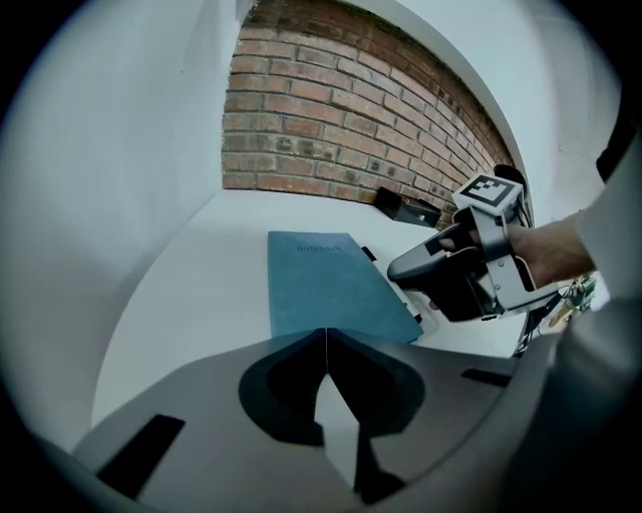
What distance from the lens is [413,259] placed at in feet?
0.528

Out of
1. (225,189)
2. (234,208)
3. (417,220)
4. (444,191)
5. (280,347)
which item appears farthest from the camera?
(444,191)

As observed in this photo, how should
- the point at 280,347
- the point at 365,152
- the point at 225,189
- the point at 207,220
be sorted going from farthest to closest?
the point at 365,152 > the point at 225,189 > the point at 207,220 > the point at 280,347

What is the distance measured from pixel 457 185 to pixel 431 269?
881mm

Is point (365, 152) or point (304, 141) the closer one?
point (304, 141)

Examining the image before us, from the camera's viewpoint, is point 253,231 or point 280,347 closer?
point 280,347

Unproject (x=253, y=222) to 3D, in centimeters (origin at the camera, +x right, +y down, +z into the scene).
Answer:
(-13.5, -6.2, 27.5)

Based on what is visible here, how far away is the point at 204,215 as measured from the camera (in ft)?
0.866

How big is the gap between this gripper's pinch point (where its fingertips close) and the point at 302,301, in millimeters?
51

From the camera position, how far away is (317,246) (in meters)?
0.235

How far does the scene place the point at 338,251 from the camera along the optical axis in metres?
0.235

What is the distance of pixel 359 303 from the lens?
0.532ft

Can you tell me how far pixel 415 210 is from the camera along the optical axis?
1.559 ft

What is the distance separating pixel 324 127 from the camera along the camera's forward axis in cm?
38.3

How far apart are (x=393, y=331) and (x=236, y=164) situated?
543 mm

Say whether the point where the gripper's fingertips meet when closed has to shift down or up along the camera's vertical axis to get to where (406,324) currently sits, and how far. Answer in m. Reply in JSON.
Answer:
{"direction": "down", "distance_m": 0.023}

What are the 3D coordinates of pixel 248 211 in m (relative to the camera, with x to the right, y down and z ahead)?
(-0.167, -0.096, 0.311)

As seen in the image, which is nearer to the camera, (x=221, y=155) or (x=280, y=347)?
(x=280, y=347)

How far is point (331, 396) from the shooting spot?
93 mm

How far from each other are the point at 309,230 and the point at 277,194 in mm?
231

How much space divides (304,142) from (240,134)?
0.191m

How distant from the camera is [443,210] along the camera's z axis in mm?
711

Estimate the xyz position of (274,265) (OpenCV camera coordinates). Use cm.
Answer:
(-6.2, 1.3, 18.5)

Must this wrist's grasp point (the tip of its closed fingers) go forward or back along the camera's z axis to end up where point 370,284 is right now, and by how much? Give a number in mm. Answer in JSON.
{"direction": "forward", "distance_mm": 81}

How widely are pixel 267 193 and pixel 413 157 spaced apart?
0.578 metres

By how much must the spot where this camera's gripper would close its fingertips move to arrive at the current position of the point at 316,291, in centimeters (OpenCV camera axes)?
(-1.6, -1.3, 5.5)

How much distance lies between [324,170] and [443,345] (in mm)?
527
